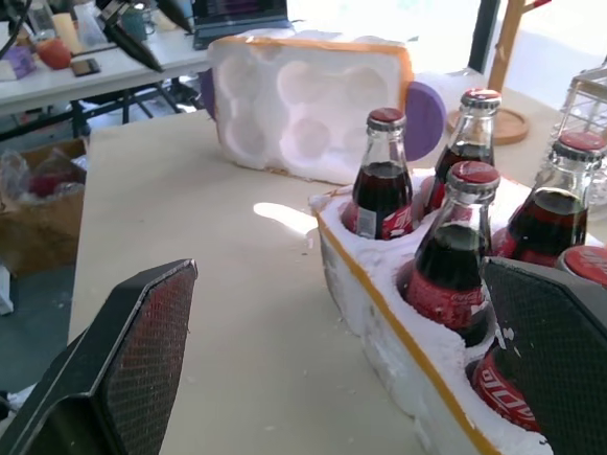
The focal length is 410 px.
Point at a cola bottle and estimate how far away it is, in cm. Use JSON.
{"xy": [378, 213], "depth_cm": 32.2}
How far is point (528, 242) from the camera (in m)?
0.270
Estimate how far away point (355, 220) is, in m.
0.336
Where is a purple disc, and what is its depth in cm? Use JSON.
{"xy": [424, 107], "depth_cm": 49.5}
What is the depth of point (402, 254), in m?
0.310
